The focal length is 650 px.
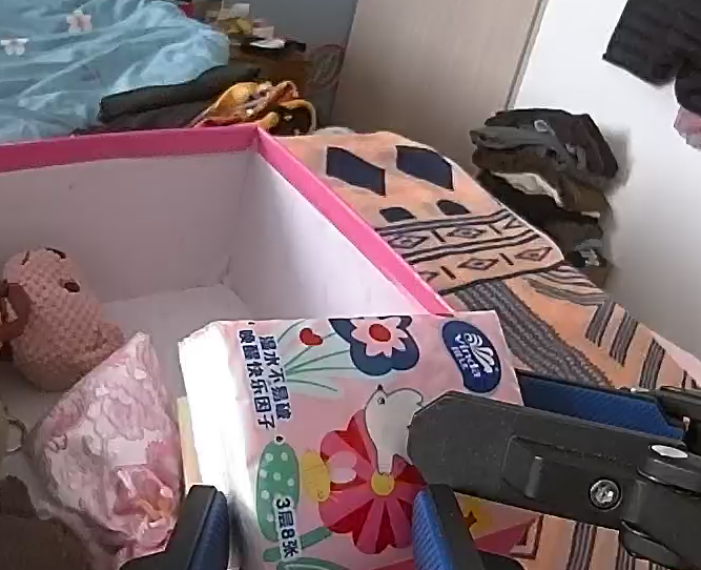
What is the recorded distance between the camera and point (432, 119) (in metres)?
2.162

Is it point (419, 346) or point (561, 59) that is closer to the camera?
point (419, 346)

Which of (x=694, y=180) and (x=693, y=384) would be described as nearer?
(x=693, y=384)

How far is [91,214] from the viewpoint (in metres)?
0.312

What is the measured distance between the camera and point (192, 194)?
33.9 cm

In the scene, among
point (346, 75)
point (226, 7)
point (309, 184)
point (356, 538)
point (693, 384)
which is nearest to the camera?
point (356, 538)

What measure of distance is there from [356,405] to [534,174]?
1.553 m

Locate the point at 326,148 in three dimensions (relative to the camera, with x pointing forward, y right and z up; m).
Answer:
(0.600, -0.022, 0.128)

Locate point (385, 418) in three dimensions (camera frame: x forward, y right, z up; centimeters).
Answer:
(12.6, 0.7, -2.6)

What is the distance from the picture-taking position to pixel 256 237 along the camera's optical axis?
35.4 cm

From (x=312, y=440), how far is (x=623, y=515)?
0.191 feet

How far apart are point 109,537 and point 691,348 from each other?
1589 millimetres

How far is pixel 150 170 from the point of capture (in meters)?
0.317

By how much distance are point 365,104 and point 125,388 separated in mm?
2339

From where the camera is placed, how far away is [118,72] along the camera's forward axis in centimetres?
109.0

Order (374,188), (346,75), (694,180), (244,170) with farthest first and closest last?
(346,75) → (694,180) → (374,188) → (244,170)

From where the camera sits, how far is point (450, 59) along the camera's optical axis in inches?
80.78

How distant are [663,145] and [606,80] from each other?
0.808 ft

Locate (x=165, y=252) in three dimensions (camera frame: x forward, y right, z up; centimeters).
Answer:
(35.4, -10.4, 1.9)

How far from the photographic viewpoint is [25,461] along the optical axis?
0.817 feet

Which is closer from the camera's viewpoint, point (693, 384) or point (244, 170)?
point (244, 170)

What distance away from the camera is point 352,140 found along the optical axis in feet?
2.115
